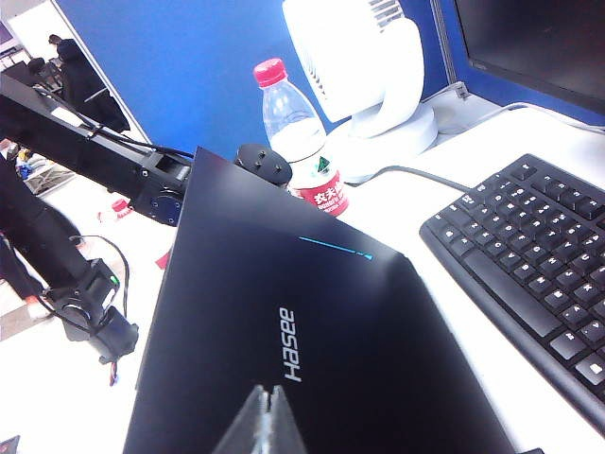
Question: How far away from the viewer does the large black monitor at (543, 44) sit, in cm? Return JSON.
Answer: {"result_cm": 33.6}

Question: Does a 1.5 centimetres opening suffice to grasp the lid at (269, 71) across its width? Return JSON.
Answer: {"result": false}

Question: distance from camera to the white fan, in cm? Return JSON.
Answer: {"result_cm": 60.6}

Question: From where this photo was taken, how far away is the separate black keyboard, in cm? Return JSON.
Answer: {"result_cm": 38.5}

